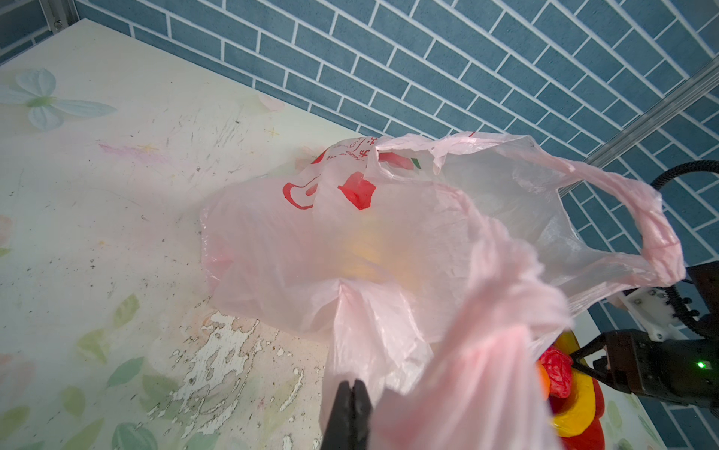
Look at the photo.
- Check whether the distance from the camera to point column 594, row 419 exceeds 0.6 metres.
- no
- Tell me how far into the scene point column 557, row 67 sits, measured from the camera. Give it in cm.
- Approximately 56.5 centimetres.
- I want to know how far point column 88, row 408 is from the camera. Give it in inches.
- Roughly 7.9 inches from the viewpoint.
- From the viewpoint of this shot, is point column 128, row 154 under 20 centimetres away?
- no
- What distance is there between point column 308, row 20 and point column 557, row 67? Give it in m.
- Just about 0.552 metres.
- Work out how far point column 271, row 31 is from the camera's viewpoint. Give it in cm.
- It's about 49.3 centimetres away.
